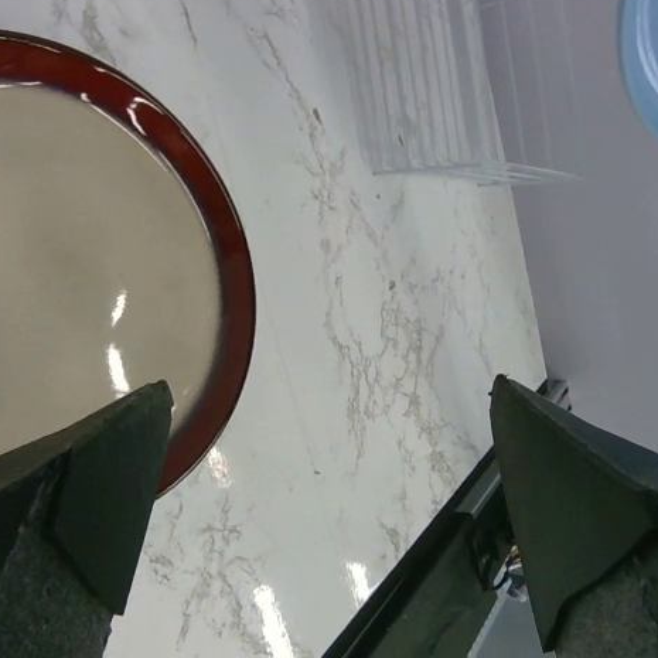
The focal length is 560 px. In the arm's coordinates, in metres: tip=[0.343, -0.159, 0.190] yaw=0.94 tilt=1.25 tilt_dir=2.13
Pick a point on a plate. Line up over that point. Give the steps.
Plate: at (62, 255)
Where the gripper would land: (49, 409)
Offset right in the image ≈ -0.015 m (measured parallel to the ground, though from here the point appears right of the landing spot)
Offset up in the image ≈ 0.067 m
Image right, in the arm's axes = (cos(yaw), sin(yaw)) = (cos(0.94), sin(0.94)) = (0.590, 0.808)
Image up, in the arm's axes = (-sin(yaw), cos(yaw)) = (-0.808, 0.590)
Move = offset right × image right + offset up × image up = -0.015 × (0.590, 0.808) + 0.067 × (-0.808, 0.590) = (-0.063, 0.027) m
New position = tip + move = (0.343, -0.159) + (-0.063, 0.027) = (0.280, -0.132) m
Distance to move = √((-0.063)² + 0.027²) = 0.069 m
Lined up already (within 0.02 m)? 0.069 ≥ 0.02, so no
